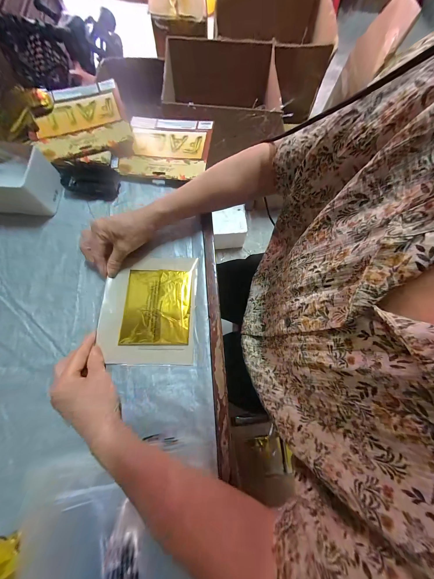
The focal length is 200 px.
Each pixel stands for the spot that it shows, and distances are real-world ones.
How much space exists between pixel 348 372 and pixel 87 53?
173.9 centimetres

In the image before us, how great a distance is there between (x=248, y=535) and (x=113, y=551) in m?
0.21

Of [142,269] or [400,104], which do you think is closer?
[400,104]

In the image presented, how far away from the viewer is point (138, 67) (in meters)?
0.92

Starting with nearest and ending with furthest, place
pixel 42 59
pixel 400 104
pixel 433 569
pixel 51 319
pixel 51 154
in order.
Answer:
pixel 433 569
pixel 400 104
pixel 51 319
pixel 51 154
pixel 42 59

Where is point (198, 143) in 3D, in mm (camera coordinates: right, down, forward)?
(-41, -317, 438)

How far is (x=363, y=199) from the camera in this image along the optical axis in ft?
0.67

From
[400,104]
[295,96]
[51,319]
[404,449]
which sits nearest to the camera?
[404,449]

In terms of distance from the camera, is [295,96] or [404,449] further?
[295,96]

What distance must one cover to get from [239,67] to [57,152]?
4.119 feet

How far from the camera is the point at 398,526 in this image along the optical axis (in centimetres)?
13.0

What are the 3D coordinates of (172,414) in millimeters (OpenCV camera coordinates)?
(-70, 198, 320)

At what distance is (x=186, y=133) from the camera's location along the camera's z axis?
1.467 ft

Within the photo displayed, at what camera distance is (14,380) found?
328 millimetres

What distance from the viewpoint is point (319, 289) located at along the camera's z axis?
0.767 feet

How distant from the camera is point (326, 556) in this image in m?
0.16

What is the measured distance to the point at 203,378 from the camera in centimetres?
33.2

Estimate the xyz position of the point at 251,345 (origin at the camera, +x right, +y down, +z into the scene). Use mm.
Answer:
(65, 105, 379)

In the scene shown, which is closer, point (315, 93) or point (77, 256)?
point (77, 256)

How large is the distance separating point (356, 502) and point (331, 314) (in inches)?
5.86

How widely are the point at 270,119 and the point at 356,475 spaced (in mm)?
1008

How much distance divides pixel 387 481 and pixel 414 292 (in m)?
0.14

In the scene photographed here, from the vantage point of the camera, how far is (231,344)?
604 millimetres
